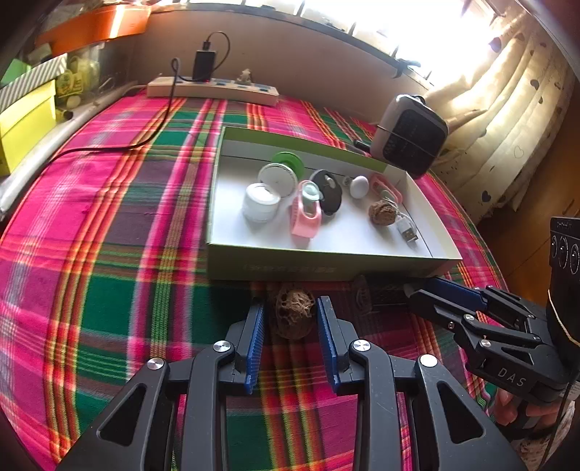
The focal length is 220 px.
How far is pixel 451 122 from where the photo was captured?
0.417m

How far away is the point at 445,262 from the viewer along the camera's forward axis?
17.4cm

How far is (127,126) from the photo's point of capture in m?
0.202

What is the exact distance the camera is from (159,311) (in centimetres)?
10.9

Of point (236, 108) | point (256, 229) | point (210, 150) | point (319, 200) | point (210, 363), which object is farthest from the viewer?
point (236, 108)

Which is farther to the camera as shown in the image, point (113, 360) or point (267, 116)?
point (267, 116)

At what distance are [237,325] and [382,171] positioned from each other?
253mm

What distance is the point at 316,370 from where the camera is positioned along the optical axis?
117 millimetres

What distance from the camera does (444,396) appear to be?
48 mm

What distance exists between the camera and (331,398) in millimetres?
108

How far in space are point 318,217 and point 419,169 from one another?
0.273 m

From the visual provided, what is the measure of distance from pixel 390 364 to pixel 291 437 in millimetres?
75

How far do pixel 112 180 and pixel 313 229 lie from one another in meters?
0.184

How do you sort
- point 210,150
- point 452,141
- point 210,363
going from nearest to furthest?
point 210,363, point 210,150, point 452,141

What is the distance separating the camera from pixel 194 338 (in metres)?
0.108

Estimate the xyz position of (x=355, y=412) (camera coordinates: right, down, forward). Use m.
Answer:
(0.040, 0.102, 0.105)

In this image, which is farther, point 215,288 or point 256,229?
point 256,229

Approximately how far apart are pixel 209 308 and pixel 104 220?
110 mm

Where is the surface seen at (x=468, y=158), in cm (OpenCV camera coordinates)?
(63.0, -31.0, 55.6)

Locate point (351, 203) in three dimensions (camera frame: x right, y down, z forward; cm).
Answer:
(6.4, -4.5, 22.5)

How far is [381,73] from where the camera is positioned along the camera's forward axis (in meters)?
0.423

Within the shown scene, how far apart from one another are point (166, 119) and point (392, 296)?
0.328 m

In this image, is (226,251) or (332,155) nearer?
(226,251)
